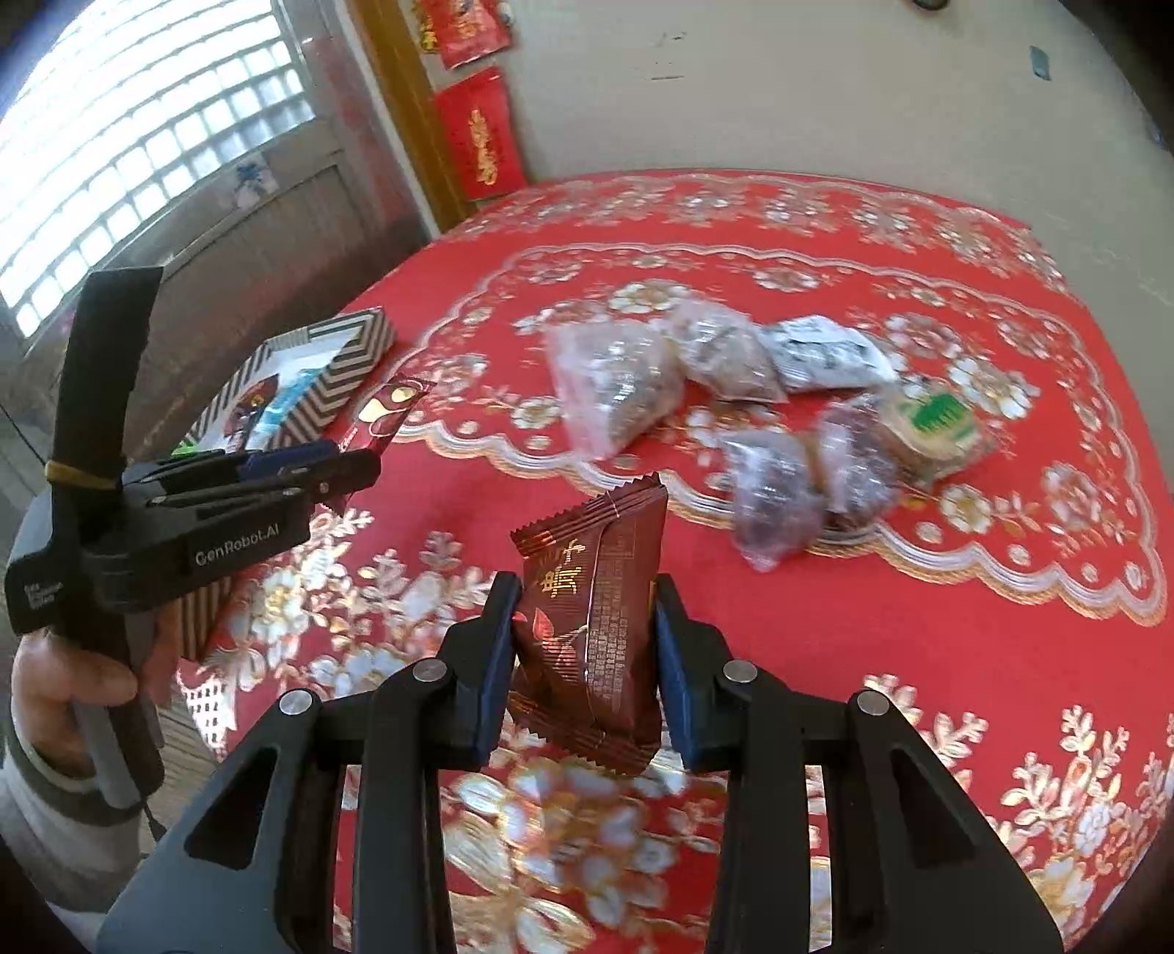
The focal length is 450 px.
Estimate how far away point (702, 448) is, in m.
0.213
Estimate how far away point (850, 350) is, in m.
0.200
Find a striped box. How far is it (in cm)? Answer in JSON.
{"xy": [356, 359], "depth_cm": 33.2}
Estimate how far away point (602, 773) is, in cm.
13.3
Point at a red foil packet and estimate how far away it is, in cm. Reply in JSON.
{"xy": [585, 680], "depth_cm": 9.3}
